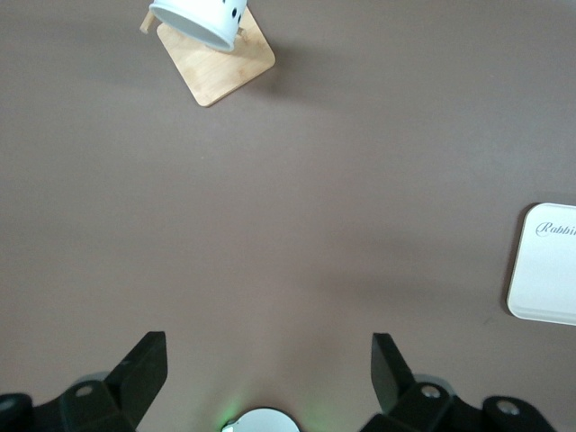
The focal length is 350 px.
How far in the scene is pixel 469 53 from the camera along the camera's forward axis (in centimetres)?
59.9

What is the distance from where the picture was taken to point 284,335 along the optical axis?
0.69 m

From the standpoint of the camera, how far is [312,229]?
657 mm

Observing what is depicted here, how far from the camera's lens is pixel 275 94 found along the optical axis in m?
0.62

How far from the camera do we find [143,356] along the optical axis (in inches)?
5.02

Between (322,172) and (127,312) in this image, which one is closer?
(322,172)

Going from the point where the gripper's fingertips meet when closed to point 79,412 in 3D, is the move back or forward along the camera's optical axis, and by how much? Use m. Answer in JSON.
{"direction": "back", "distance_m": 0.071}

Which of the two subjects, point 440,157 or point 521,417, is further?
point 440,157

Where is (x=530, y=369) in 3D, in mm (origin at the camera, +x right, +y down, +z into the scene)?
(467, 292, 673)

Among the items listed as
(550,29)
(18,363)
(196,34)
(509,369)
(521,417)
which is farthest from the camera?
(18,363)

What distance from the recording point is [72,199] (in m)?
0.67

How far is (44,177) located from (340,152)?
56.9cm

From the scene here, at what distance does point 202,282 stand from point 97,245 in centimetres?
22.0

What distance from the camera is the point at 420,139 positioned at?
0.62 m

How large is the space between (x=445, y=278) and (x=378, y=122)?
31.7 cm

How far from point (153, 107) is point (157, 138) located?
5.6cm

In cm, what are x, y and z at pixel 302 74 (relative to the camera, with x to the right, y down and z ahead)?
(2.1, -25.9, 61.8)

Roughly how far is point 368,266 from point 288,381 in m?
0.28

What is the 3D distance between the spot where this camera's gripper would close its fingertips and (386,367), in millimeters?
60

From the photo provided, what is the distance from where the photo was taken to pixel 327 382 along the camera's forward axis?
2.294 ft

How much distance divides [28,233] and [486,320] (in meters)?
0.91

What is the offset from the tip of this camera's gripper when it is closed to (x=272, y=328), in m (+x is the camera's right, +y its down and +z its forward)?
(-0.026, 0.154, 0.525)

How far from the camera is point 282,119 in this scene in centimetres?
63.1

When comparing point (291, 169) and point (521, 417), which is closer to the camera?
point (521, 417)

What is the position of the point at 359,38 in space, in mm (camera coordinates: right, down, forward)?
(120, -317, 605)

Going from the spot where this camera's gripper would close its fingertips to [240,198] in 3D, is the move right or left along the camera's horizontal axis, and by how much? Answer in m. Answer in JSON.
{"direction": "left", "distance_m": 0.084}

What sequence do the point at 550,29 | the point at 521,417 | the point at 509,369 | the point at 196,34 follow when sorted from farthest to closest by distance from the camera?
the point at 509,369, the point at 550,29, the point at 196,34, the point at 521,417
